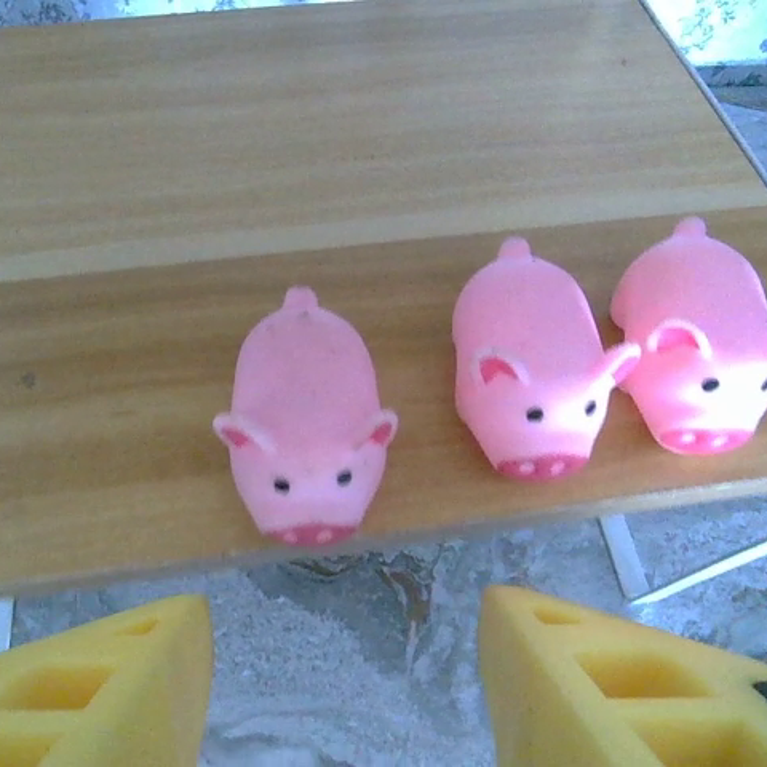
Splitting the photo down the middle, which half would be safe to throw away if the pink pig at <537, 376> is needed, right or left?
Left.
Does a tool sliding straight from the pink pig at <537, 376> to the pink toy at <691, 299> move toward the image's left edge?
No.
Should a centred tool travel away from or towards the right side of the frame to grab the pink toy at <691, 299>?
Towards.
